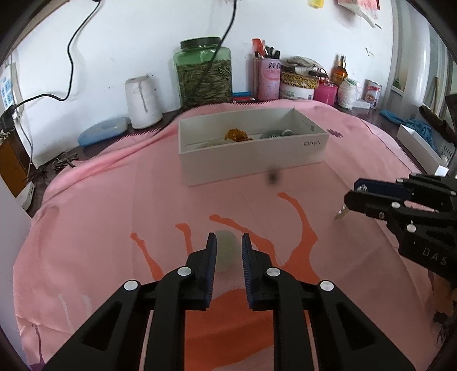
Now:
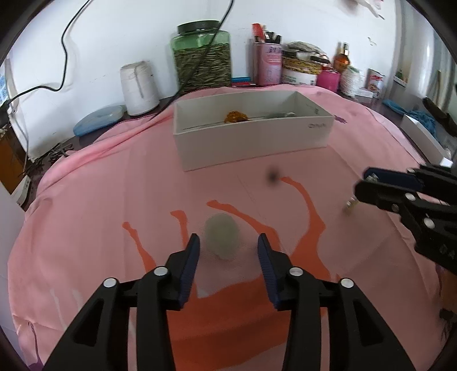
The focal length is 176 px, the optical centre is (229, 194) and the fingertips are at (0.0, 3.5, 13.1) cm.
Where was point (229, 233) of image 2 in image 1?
[229, 246]
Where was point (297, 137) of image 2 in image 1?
[293, 155]
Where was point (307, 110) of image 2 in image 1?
[303, 127]
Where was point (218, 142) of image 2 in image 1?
[219, 160]
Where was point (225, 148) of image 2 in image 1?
[226, 166]
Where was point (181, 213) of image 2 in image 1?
[186, 226]
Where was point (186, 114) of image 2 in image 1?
[189, 132]
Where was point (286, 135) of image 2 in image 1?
[282, 153]
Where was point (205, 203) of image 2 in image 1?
[208, 217]
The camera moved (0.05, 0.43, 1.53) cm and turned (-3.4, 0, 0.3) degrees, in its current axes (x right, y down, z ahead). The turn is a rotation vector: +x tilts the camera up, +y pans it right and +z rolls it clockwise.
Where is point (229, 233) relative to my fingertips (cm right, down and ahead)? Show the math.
Same point in image 1: (229, 246)
Lens distortion: small
Corrected for the turn = (229, 246) rotated by (3.4, 0, -0.3) degrees = (229, 235)
Parallax in y = 235 − 233 = 2 px, too small to triangulate
Depth by eye ≈ 13.6 cm
Right of the camera = (x − centre x) × depth ÷ focal length = (229 − 229) × 13.6 ÷ 176 = 0.0 cm
Down from the camera = (y − centre y) × depth ÷ focal length = (233 − 194) × 13.6 ÷ 176 = 3.0 cm
Offset = (right, down, depth) − fingertips = (0.0, 3.0, 13.6) − (0.0, 3.5, 13.1) = (0.0, -0.5, 0.5) cm
Is that point where the fingertips would close? maybe
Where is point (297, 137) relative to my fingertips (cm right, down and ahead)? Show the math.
Same point in image 1: (293, 155)
Lens distortion: small
Corrected for the turn = (293, 155) rotated by (3.4, 0, -0.3) degrees = (294, 144)
Parallax in y = 144 − 137 = 7 px, too small to triangulate
Depth by eye ≈ 18.2 cm
Right of the camera ≈ 7.7 cm
Down from the camera ≈ -6.4 cm
Offset = (right, down, depth) − fingertips = (7.7, -6.4, 18.2) − (0.0, 3.5, 13.1) = (7.7, -9.9, 5.1) cm
Is that point where the fingertips would close? no
